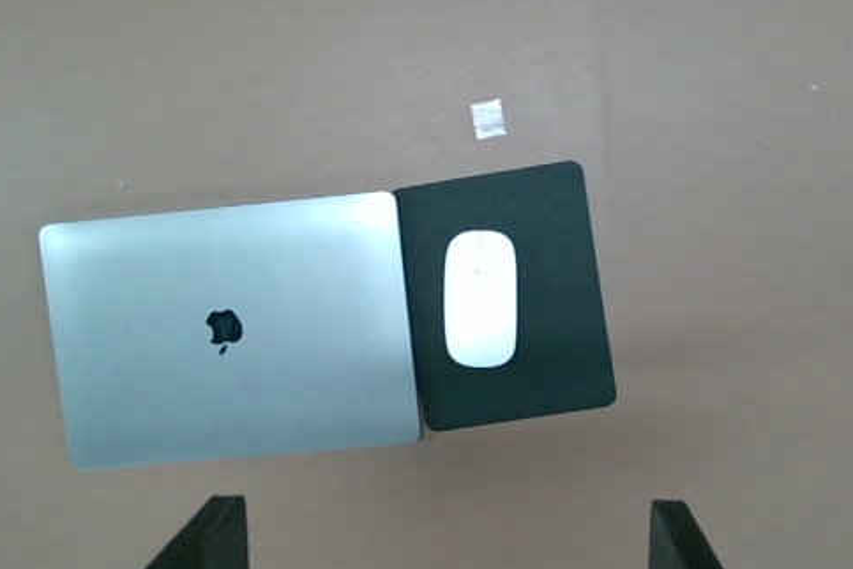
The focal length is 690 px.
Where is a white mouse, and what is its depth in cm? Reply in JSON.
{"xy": [481, 292], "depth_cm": 56.5}
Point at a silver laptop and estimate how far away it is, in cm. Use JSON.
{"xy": [218, 333], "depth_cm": 56.1}
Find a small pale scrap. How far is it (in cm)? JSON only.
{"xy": [490, 124], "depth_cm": 55.9}
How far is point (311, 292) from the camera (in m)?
0.557
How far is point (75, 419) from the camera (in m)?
0.570
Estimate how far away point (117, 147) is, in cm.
56.9
